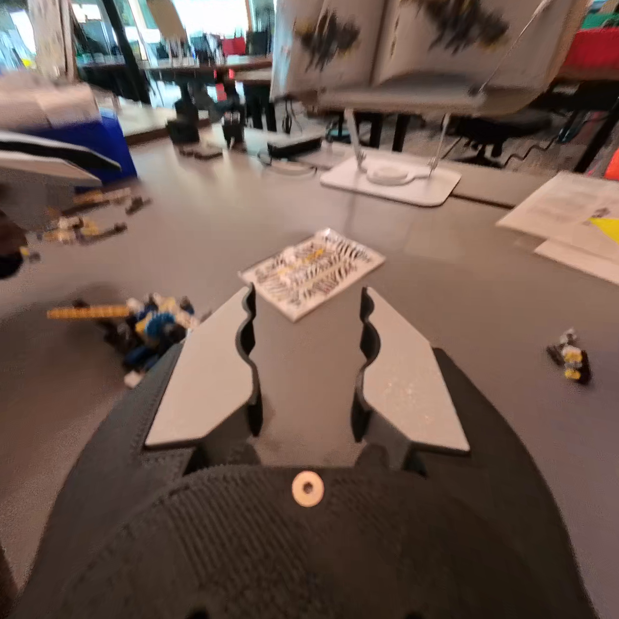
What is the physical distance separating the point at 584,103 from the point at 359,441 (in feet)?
5.749

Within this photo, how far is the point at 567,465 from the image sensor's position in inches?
6.29

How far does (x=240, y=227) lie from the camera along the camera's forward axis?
15.00 inches

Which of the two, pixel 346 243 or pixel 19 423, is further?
pixel 346 243

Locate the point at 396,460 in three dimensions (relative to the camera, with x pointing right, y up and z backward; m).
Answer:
(0.023, -0.039, -0.068)

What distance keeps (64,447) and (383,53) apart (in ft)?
1.600

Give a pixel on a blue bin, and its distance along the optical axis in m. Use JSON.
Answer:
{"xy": [100, 144], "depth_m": 0.477}

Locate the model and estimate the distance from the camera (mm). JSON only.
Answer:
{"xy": [151, 328], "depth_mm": 175}

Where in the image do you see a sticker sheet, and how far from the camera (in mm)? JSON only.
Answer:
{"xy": [311, 271], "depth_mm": 303}

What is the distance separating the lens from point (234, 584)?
39mm

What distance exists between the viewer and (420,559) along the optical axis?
0.041 meters

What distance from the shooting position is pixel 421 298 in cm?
26.6

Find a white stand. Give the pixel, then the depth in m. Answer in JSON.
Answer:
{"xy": [388, 181], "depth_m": 0.463}

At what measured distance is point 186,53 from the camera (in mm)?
2329

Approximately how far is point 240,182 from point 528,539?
0.569 metres

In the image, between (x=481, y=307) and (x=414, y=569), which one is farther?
(x=481, y=307)

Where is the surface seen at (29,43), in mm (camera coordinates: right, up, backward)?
(-4070, 3860, -3771)

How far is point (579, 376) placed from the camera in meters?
0.196

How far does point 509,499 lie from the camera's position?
5.2 centimetres

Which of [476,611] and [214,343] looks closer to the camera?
[476,611]

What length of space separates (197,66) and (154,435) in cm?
285.6
